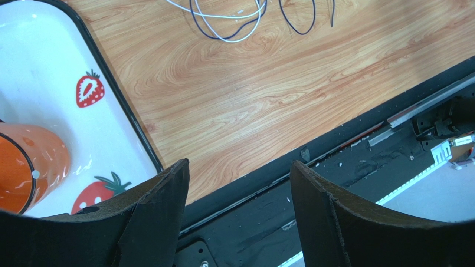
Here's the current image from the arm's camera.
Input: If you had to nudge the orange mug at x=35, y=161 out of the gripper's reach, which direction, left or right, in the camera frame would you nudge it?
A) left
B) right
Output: A) left
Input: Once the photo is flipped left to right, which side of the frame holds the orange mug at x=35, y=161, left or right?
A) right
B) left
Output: A) right
